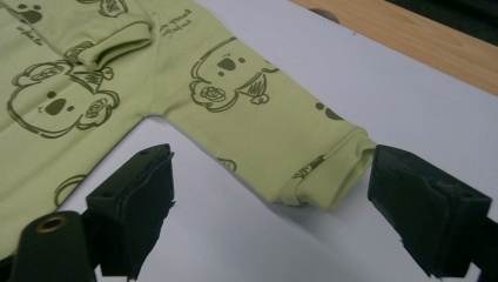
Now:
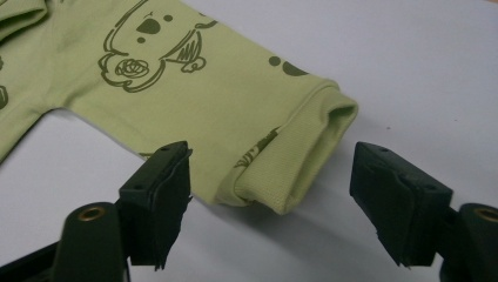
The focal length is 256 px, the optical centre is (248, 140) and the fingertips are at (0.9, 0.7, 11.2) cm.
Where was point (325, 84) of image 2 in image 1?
[359, 130]
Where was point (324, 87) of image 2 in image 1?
[358, 132]
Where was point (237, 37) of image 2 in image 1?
[293, 83]
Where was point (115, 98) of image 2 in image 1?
[201, 114]
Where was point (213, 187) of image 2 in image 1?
[273, 190]
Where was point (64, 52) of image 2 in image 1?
[162, 73]
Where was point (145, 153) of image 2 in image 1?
[221, 158]
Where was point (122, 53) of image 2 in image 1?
[207, 81]
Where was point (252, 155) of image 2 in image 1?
[307, 171]
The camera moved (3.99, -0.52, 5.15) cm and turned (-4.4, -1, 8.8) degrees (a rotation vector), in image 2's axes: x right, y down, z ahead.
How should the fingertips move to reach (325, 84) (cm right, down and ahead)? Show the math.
In image 1: (359, 130)
Lens distortion: small
Without the rotation = (359, 130) rotated by (4.4, 1, -8.8) degrees = (361, 93)
Shift in x = 361 − 325 = 36 px
Pixels from centre = 361 − 248 = 113 px
Depth = (focal length × move right − pixels from centre × move ahead) / shift = (256 × 3.99 − 113 × 5.15) / 36 = (1021.44 − 581.95) / 36 = 439.49 / 36 = 12.2 cm
Right of the camera = (x − centre x) × depth / focal length = (325 − 248) × 12.2 / 256 = 3.7 cm
Down from the camera = (y − centre y) × depth / focal length = (84 − 140) × 12.2 / 256 = -2.7 cm
From the fingertips = (right, down, depth) − fingertips = (3.7, -2.7, 12.2) − (0.9, 0.7, 11.2) = (2.8, -3.4, 1.0) cm
Is that point where the fingertips would close? no
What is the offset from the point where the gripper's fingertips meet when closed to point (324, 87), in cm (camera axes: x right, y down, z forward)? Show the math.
In image 1: (358, 132)
Lens distortion: small
Without the rotation = (358, 132) rotated by (4.4, 1, -8.8) degrees = (360, 95)
Shift in x = 360 − 324 = 36 px
Pixels from centre = 360 − 248 = 112 px
Depth = (focal length × move right − pixels from centre × move ahead) / shift = (256 × 3.99 − 112 × 5.15) / 36 = (1021.44 − 576.8) / 36 = 444.64 / 36 = 12.4 cm
Right of the camera = (x − centre x) × depth / focal length = (324 − 248) × 12.4 / 256 = 3.7 cm
Down from the camera = (y − centre y) × depth / focal length = (87 − 140) × 12.4 / 256 = -2.6 cm
From the fingertips = (right, down, depth) − fingertips = (3.7, -2.6, 12.4) − (0.9, 0.7, 11.2) = (2.8, -3.3, 1.2) cm
Is that point where the fingertips would close? no
